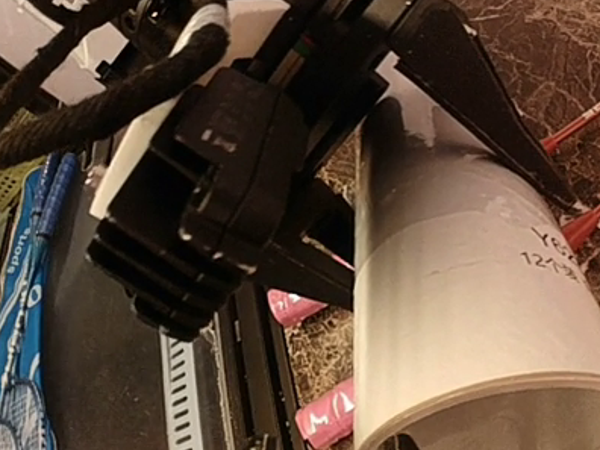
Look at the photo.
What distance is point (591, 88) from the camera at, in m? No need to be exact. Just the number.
0.30

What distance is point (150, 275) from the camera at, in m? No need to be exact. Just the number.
0.08

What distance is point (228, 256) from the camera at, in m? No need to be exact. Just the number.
0.08

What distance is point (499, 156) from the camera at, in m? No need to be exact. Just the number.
0.14

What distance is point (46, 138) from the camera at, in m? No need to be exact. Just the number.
0.08

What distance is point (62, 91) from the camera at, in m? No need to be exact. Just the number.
0.70

